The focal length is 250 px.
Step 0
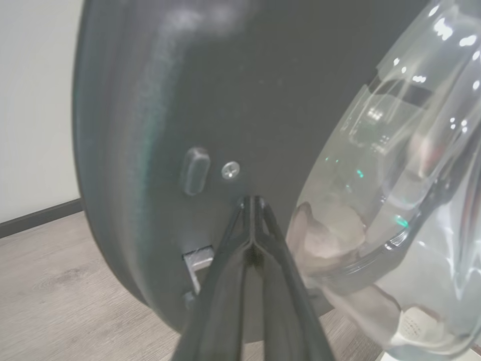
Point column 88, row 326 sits 49.9 centimeters from the camera.
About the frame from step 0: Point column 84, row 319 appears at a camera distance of 50.2 centimeters.
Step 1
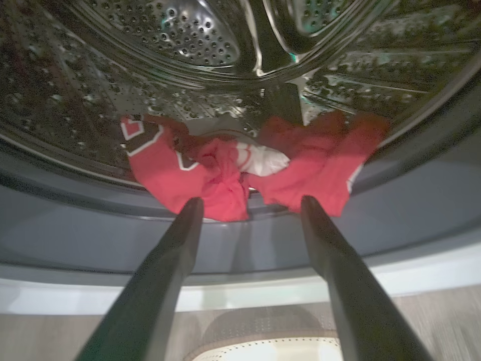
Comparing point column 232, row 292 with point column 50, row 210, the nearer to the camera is point column 232, row 292.
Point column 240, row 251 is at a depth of 19.4 centimeters.
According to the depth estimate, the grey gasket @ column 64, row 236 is 21.3 centimeters from the camera.
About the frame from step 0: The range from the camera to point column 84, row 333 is 49.3 centimeters.
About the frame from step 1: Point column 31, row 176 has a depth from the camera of 22.3 centimeters.
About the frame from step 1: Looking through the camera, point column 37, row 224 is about 20.9 centimeters away.
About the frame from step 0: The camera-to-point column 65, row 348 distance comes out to 46.5 centimeters.
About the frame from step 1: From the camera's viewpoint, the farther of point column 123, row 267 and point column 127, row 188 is point column 127, row 188.
